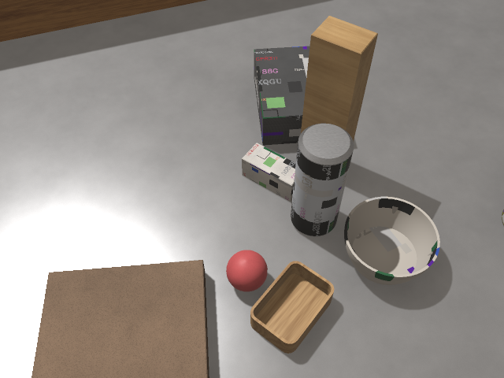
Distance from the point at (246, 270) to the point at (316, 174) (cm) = 11.7
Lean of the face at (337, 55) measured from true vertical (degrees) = 0
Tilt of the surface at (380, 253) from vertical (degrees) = 90
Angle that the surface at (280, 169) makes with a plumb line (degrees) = 90
